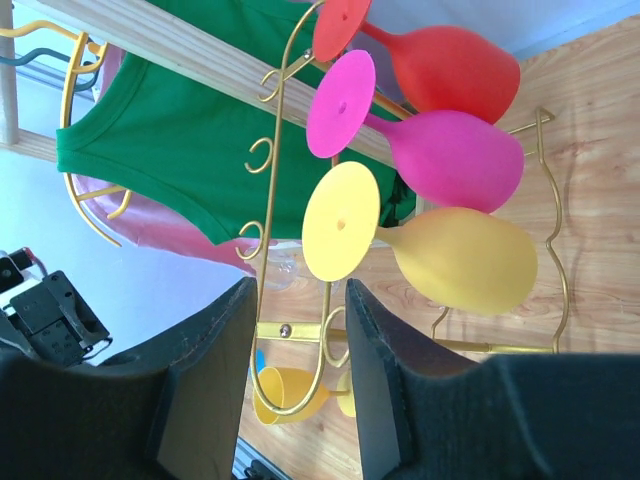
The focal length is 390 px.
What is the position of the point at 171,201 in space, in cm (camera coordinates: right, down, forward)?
(-16.9, -4.2, 45.0)

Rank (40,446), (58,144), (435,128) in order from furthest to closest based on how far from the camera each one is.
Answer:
(58,144) > (435,128) > (40,446)

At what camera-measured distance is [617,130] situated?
42.7 cm

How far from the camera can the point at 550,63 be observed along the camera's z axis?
0.502 metres

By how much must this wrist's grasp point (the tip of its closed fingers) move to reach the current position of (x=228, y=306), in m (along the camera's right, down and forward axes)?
(-0.019, 0.000, -0.038)

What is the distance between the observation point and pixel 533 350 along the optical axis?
1.453 ft

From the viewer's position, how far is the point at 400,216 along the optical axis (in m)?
0.630

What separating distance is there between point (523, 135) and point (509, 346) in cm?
27.4

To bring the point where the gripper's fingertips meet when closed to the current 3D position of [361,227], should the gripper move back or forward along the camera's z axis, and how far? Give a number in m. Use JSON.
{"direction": "forward", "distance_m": 0.073}

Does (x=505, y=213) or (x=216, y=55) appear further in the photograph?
(x=505, y=213)

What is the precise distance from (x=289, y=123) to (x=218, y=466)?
44.7 cm

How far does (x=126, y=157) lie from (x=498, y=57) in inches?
14.87

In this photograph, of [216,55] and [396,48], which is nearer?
[396,48]

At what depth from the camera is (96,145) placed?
402mm

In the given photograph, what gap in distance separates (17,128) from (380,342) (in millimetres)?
788

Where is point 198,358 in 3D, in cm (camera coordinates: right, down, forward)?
(-2.3, 2.4, 7.6)

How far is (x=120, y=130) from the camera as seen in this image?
410 millimetres

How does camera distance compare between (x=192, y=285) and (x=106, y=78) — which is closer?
(x=106, y=78)

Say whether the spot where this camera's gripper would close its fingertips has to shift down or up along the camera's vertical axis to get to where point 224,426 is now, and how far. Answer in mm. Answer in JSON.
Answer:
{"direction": "down", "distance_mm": 28}

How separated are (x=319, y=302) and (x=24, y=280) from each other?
0.491 metres

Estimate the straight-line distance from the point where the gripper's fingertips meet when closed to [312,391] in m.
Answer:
0.115

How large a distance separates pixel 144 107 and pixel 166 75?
0.136ft

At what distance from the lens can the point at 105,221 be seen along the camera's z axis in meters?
0.510

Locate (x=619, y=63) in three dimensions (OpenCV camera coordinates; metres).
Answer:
(0.343, -0.198, 0.438)

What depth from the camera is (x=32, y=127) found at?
2.640 ft

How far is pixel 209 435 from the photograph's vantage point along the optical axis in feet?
0.276

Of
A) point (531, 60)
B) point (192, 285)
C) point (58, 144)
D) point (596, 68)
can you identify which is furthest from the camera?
point (192, 285)
